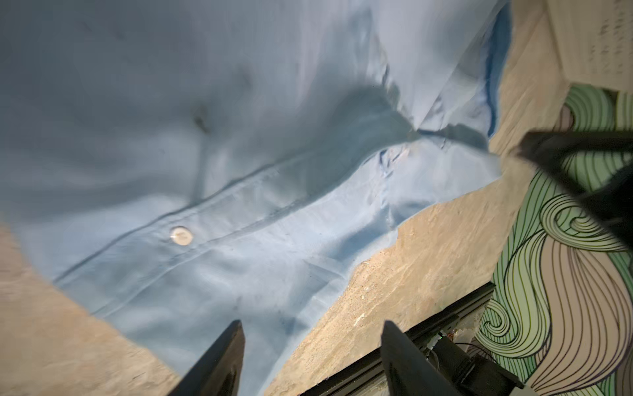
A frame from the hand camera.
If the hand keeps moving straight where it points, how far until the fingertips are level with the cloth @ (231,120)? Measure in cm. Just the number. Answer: 7.2
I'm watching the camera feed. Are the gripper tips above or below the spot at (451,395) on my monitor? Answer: above
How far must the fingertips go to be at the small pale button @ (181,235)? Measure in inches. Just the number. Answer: 3.6
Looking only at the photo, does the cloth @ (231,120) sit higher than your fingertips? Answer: yes
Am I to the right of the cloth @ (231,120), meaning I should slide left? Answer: yes
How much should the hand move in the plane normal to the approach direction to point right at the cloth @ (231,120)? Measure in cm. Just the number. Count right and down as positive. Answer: [-4.4, -7.0]
